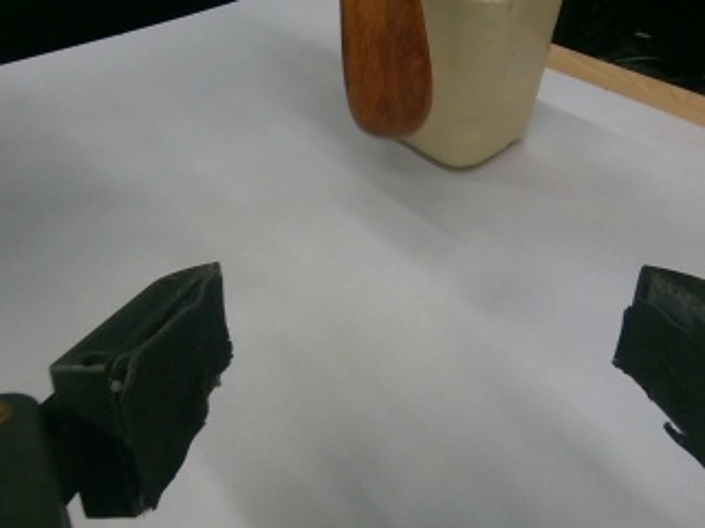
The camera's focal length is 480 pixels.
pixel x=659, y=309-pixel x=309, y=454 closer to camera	pixel x=659, y=309
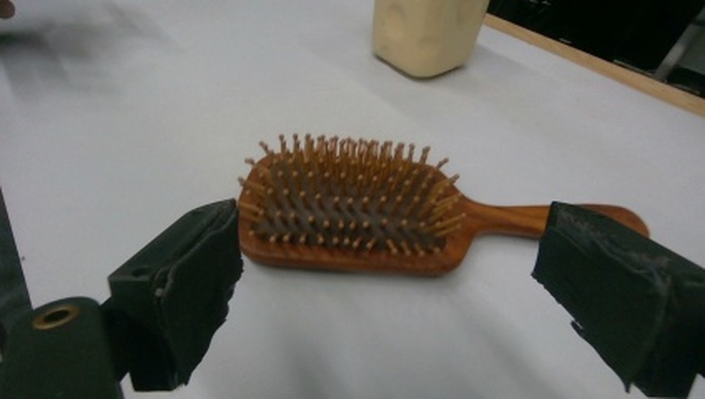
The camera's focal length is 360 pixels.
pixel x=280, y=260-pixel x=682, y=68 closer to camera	pixel x=280, y=260
